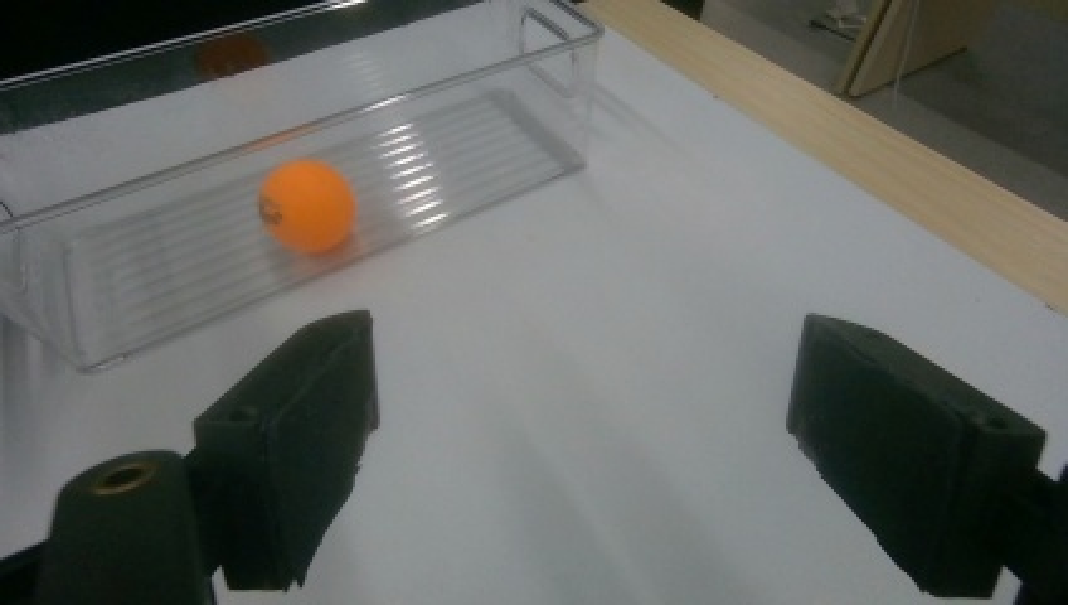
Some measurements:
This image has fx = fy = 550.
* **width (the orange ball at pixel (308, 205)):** 1.5 inches.
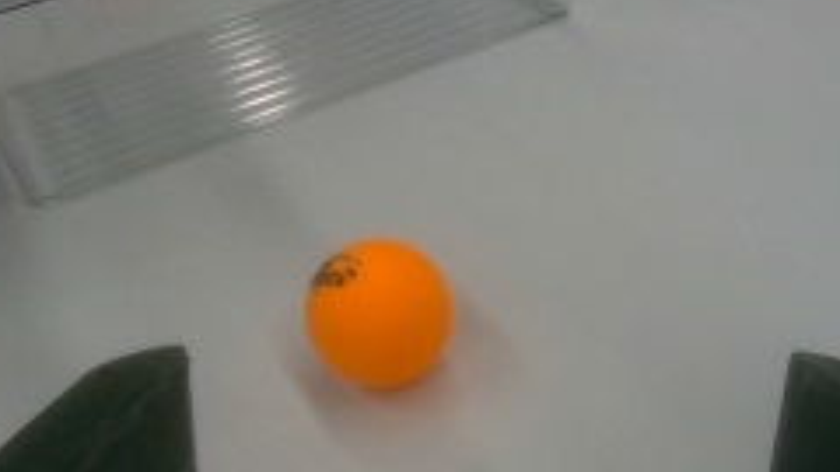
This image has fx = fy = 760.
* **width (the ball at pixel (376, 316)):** 1.5 inches.
